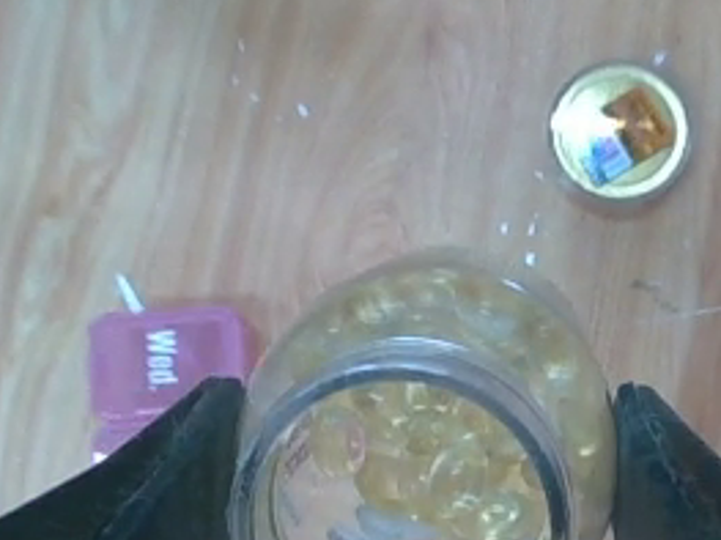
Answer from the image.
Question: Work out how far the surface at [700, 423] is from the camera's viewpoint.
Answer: 28.8cm

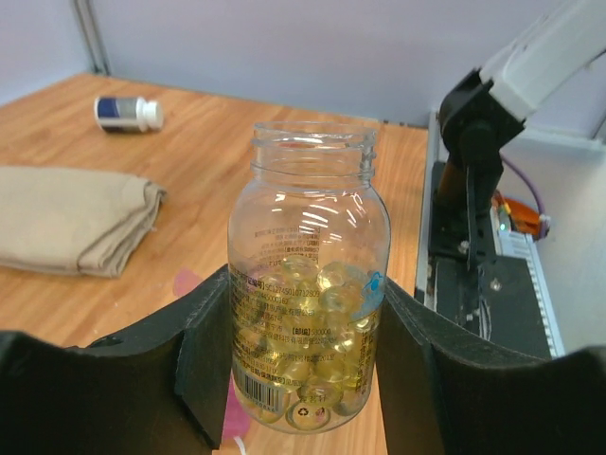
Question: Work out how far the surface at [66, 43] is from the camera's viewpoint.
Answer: 75.1cm

